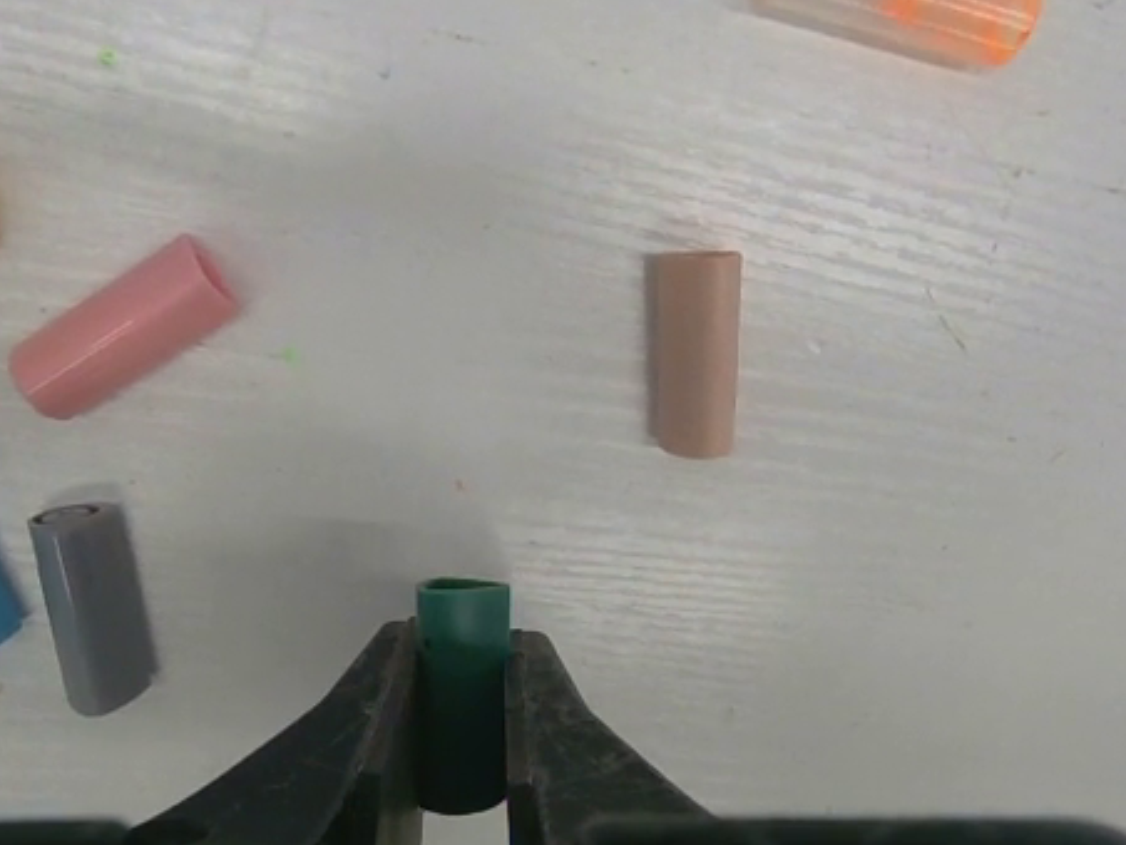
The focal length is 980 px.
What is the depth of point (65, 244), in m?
0.14
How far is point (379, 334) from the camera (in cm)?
14.5
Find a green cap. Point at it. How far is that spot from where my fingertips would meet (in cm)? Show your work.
Where the fingertips would meet: pixel (468, 647), depth ≈ 14.9 cm
Green cap: pixel (463, 615), depth ≈ 12.9 cm
Forward = object depth - fingertip depth = 12.9 - 14.9 = -2.0 cm
Right of the fingertips ≈ 0.0 cm
Down from the fingertips ≈ -0.6 cm
Total distance = √(forward² + right² + down²) = √((-2.0)² + 0.0² + (-0.6)²) = 2.1 cm
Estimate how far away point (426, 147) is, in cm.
13.8
